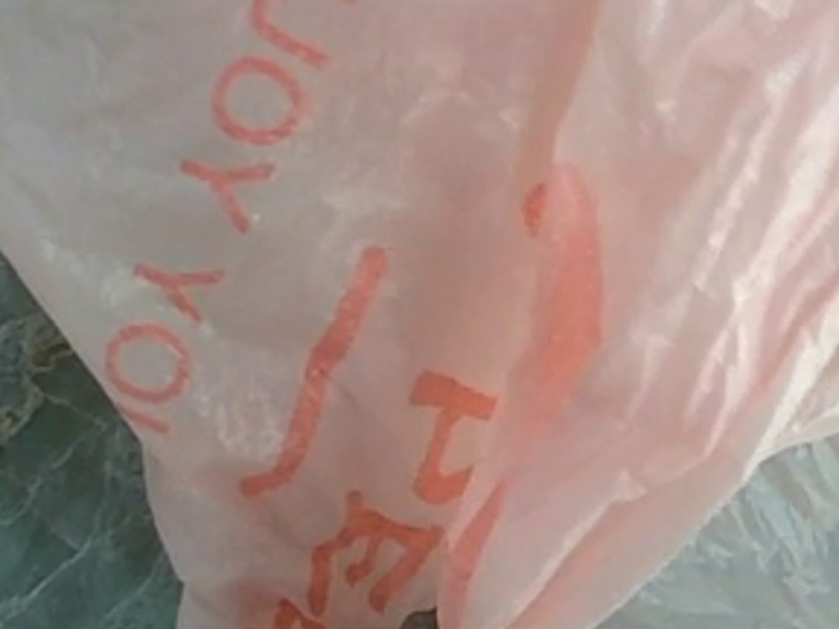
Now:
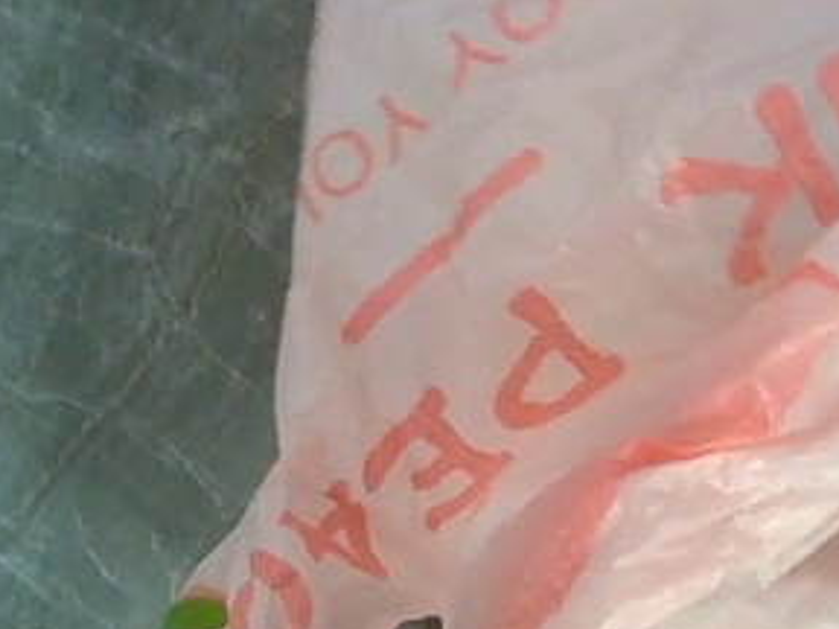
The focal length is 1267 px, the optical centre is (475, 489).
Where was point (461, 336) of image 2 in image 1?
moved
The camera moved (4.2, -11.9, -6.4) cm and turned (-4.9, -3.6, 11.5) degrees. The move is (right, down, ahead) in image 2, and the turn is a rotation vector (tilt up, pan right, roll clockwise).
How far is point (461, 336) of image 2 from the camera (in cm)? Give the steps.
Match in image 1: it moved, so can't triangulate
Depth by eye ~ 15.0 cm
